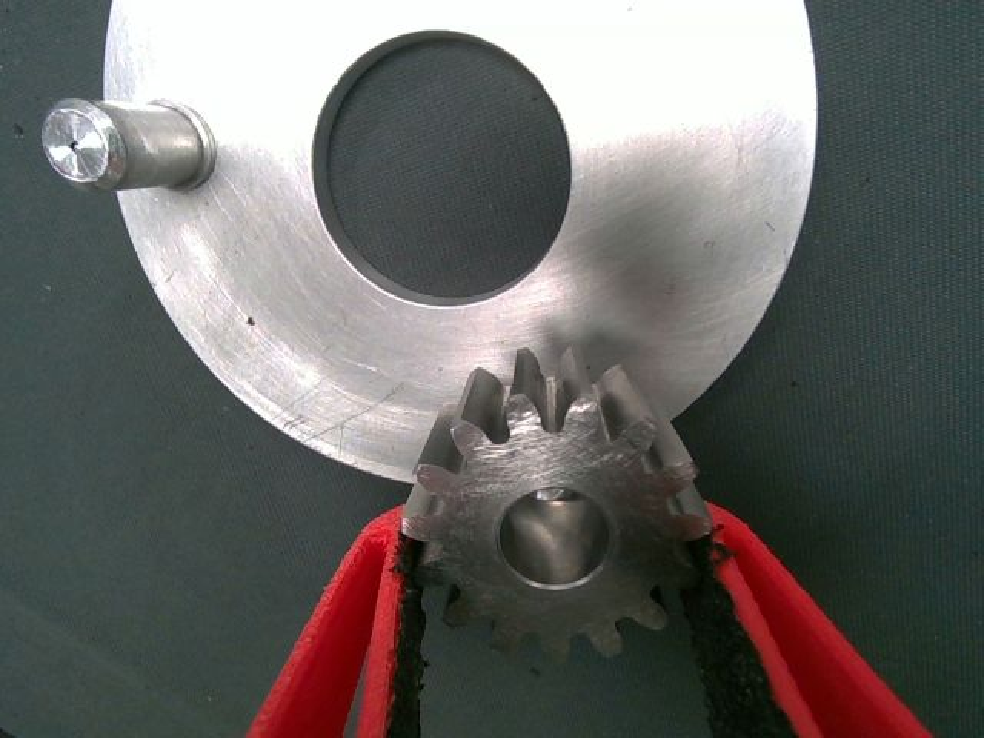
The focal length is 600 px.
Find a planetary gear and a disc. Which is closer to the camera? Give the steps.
Planetary gear: at (555, 515), depth ≈ 8.3 cm
Disc: at (691, 186), depth ≈ 10.8 cm
Compare the depths: 8.3 < 10.8
Closer to the camera: planetary gear
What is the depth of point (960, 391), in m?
0.12
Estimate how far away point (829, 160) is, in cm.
11.0
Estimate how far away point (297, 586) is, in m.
0.16
